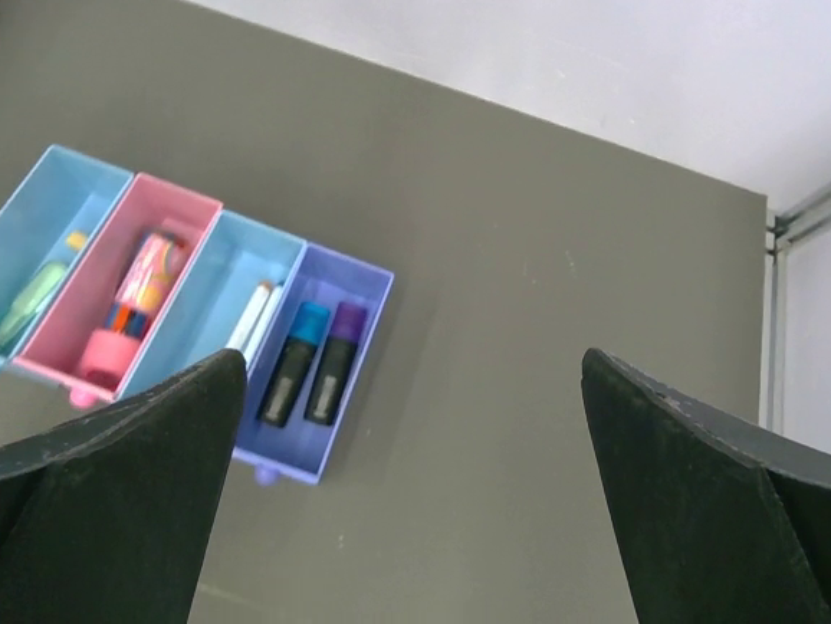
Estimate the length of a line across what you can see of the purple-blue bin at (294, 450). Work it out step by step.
Actual size ≈ 18.2 cm
Edges: (265, 484), (348, 255)
Apparent size = √((348 − 265)² + (484 − 255)²) = 244 px
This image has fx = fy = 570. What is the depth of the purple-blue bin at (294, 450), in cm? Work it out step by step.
Depth = focal length × actual size ÷ apparent size = 570 × 18.2 ÷ 244 = 42.5 cm
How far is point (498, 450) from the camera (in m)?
0.48
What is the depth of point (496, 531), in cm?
46.0
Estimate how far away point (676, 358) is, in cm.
54.1
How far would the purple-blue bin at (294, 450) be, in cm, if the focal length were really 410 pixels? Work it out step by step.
Depth = focal length × actual size ÷ apparent size = 410 × 18.2 ÷ 244 = 30.6 cm
